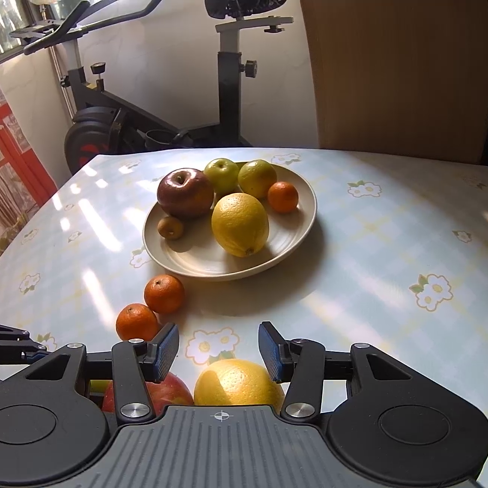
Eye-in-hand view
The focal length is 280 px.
How wide must the gripper open to fit around the red apple located at (184, 193)? Measure in millimetres. -> 67
depth check: the large yellow citrus located at (230, 381) vs the beige plate, which is farther -> beige plate
